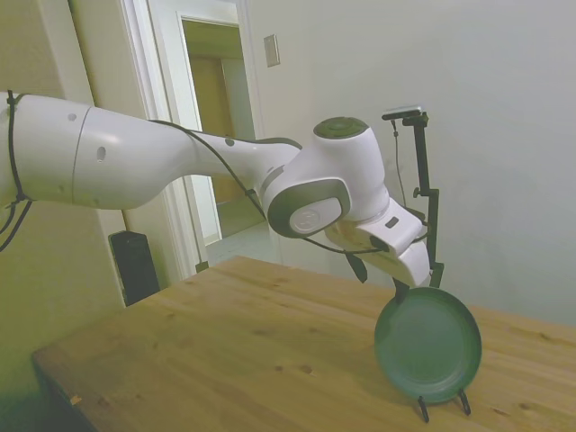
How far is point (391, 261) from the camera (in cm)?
53.1
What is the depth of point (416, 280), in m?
0.511
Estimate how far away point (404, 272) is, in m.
0.520
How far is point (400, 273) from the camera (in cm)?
53.1
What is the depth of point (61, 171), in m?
0.341
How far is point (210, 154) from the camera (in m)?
0.496
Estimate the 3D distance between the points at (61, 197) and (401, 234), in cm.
41.0
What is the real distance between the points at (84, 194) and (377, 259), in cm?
41.3
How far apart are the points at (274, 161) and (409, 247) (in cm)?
22.6
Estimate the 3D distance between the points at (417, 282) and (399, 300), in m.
0.106
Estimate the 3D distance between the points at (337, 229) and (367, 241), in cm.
10.7
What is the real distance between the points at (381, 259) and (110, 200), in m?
0.387
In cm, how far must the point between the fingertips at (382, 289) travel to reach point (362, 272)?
4.7
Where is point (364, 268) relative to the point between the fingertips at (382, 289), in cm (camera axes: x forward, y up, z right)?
1.5, 3.6, -2.9
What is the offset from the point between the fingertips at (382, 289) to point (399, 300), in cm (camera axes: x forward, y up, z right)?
-5.2, -0.8, 1.6
